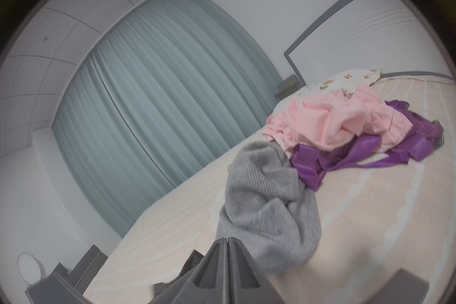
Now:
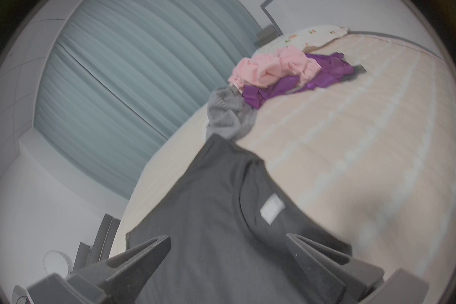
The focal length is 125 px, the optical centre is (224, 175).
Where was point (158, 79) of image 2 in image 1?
[175, 122]
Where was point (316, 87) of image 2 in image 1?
[410, 160]
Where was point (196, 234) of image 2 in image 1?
out of view
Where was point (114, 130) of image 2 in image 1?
[123, 163]
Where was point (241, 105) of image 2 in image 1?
[297, 187]
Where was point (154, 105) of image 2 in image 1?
[167, 148]
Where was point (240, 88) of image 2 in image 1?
[288, 150]
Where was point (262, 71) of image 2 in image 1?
[340, 122]
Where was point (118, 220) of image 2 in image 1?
[105, 256]
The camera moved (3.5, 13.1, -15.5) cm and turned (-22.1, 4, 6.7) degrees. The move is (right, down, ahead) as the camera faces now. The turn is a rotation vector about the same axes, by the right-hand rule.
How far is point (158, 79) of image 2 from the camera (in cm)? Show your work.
In image 1: (175, 122)
Lens distortion: too large to triangulate
Depth ~ 103.8 cm
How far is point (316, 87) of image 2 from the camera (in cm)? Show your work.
In image 1: (410, 160)
Lens distortion: too large to triangulate
Depth ~ 21.4 cm
